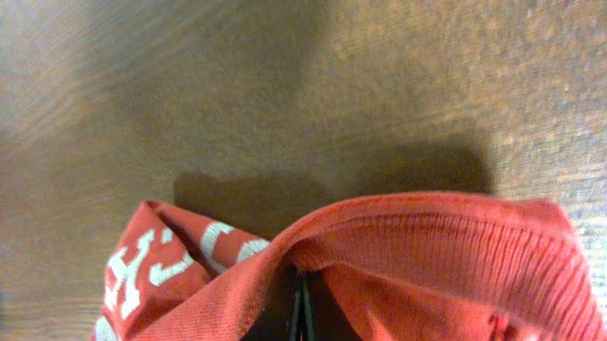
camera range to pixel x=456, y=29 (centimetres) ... 9.3
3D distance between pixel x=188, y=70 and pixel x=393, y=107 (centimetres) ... 10.2
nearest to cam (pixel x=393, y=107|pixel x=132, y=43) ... pixel x=393, y=107
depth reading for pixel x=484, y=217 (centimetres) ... 8.0
